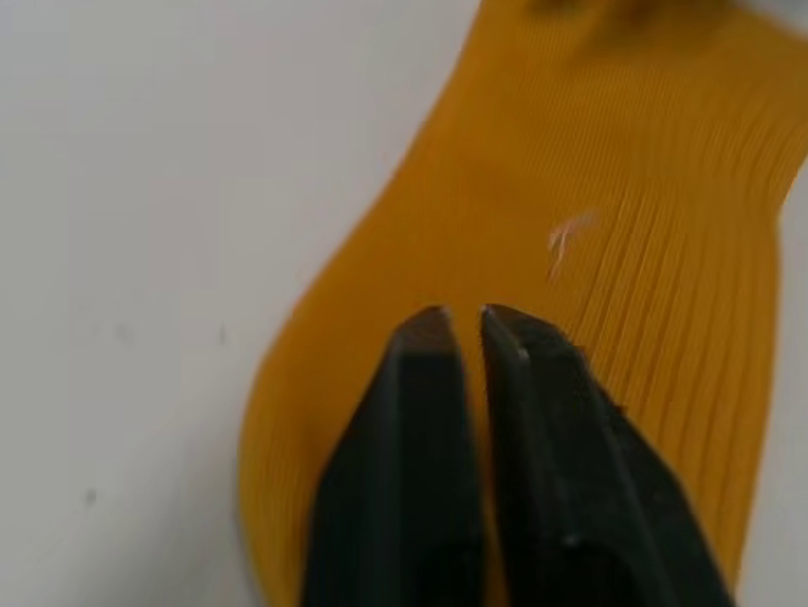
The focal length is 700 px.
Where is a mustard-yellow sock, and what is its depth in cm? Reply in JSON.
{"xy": [593, 181], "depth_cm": 14.0}
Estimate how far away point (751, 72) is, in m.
0.164
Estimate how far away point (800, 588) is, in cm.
9.8
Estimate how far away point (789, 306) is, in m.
0.129
